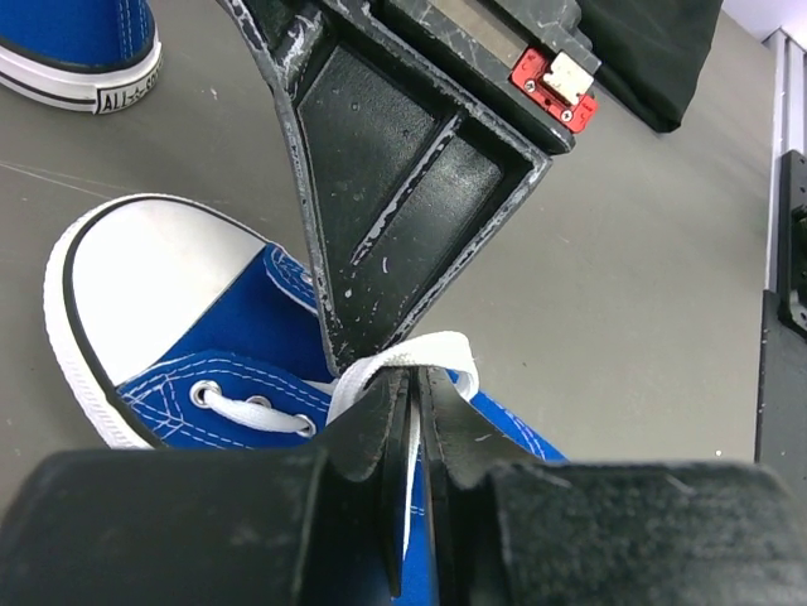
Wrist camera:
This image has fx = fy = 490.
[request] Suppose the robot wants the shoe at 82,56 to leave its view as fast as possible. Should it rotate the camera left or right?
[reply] right
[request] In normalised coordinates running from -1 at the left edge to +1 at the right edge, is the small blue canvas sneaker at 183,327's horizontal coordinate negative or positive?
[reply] negative
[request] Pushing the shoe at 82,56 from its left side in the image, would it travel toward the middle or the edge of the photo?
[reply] the middle
